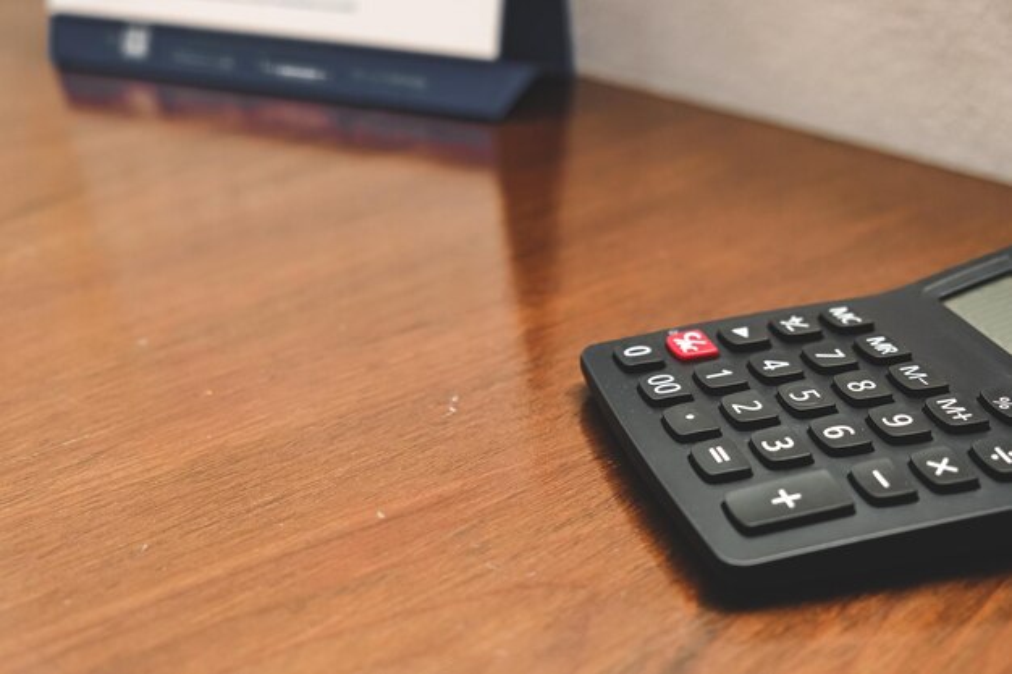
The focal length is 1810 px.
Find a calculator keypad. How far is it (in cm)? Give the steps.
Location: (815, 416)
Edges: (618, 364), (1009, 451)
Size in pixels = √((1009 − 618)² + (451 − 364)²) = 401 px
Actual size ≈ 10.0 cm
Depth = focal length × actual size / size in pixels = 1810 × 10.0 / 401 = 45.1 cm
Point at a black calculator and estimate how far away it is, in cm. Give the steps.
Location: (826, 425)
Edges: (623, 445), (1011, 409)
Size in pixels = √((1011 − 623)² + (445 − 409)²) = 390 px
Actual size ≈ 9.6 cm
Depth = focal length × actual size / size in pixels = 1810 × 9.6 / 390 = 44.6 cm
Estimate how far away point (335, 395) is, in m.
0.509
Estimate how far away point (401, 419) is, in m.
0.495
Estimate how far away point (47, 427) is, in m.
0.496
